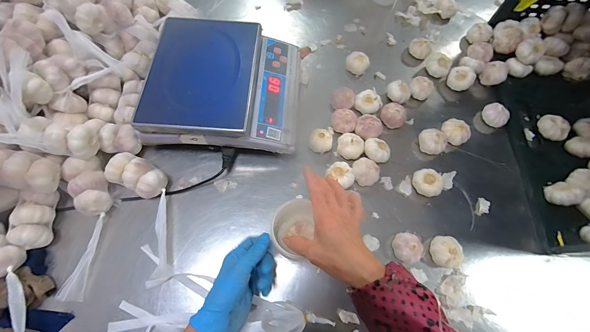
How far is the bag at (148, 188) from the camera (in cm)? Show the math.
Edges: (118, 153), (168, 279)
True size ≈ 25.5 cm
Size in the image = √((168 - 118)² + (279 - 153)²) = 136 px
Focal length ≈ 280 px
Depth = focal length · true size / size in the image = 280 · 25.5 / 136 = 52.5 cm
